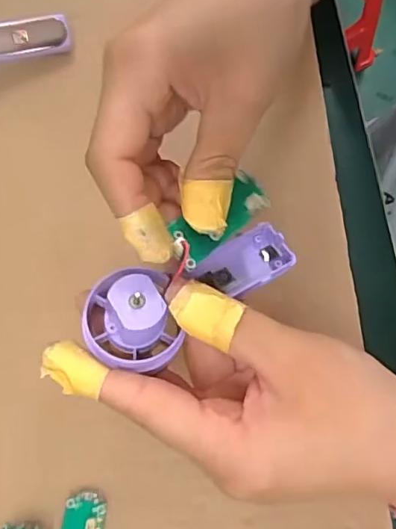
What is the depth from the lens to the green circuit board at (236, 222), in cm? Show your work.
Opposite edges: (178, 248), (260, 187)
Actual span parallel to the image plane: about 4.0 cm
Apparent span = sqrt((260 - 178)^2 + (248 - 187)^2) = 102 px
Focal length: about 500 px
Distance = focal length * actual span / apparent span = 500 * 4.0 / 102 = 19.6 cm
